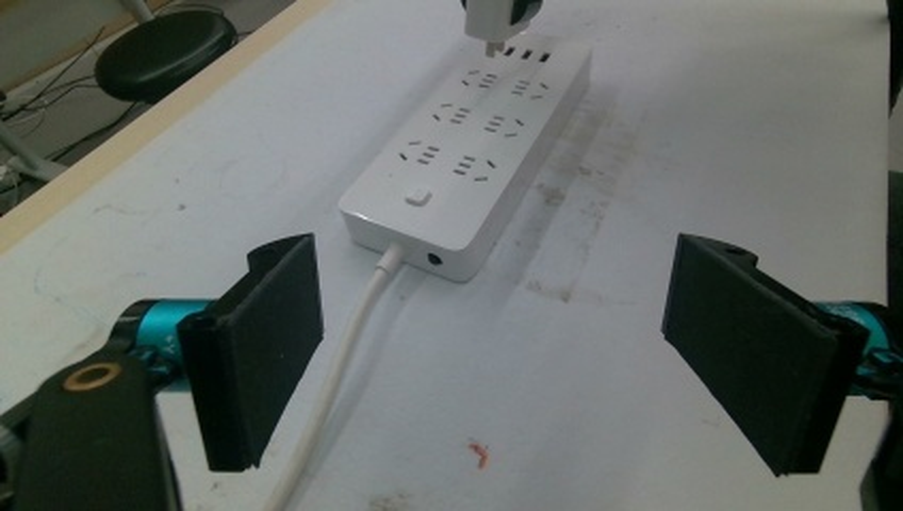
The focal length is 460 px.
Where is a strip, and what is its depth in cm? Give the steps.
Location: (475, 150)
Edge pixels: (417, 113), (533, 180)
Size in pixels = sqrt((533 - 417)**2 + (180 - 113)**2) = 134 px
True size ~ 9.1 cm
Distance = focal length * true size / size in pixels = 460 * 9.1 / 134 = 31.2 cm
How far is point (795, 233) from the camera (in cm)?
25.6
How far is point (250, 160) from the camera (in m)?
0.35
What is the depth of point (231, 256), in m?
0.29
